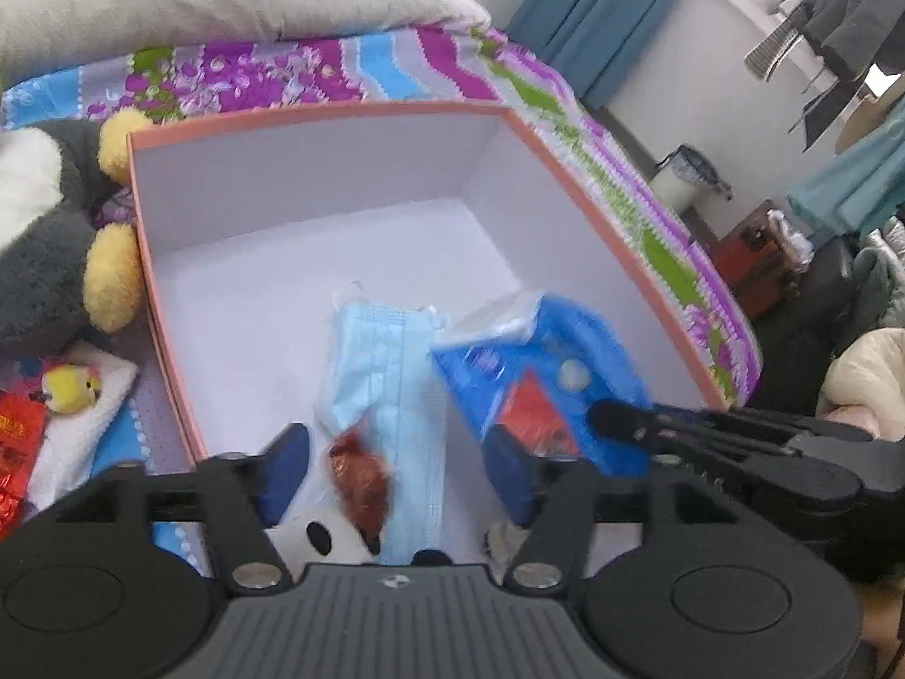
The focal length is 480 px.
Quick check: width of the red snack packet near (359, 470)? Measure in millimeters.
About 28mm, judging by the image.
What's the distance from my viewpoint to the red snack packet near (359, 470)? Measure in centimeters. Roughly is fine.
25cm from the camera.
